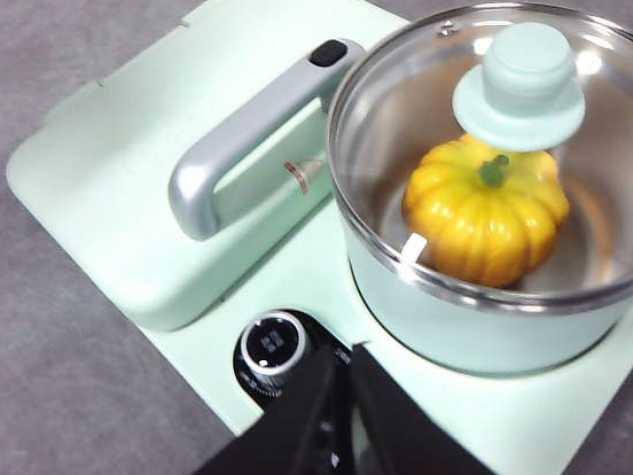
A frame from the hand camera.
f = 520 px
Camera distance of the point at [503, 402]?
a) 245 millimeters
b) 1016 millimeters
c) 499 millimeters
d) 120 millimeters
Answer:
a) 245 millimeters
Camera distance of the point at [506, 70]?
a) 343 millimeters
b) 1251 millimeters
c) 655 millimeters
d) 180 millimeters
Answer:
d) 180 millimeters
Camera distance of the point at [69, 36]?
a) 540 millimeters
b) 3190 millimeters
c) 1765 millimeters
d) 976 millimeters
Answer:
a) 540 millimeters
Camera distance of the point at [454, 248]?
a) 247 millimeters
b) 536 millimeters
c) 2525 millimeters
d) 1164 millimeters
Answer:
a) 247 millimeters
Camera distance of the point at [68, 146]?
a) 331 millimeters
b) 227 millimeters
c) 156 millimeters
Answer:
a) 331 millimeters
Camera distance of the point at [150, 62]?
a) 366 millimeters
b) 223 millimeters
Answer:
a) 366 millimeters
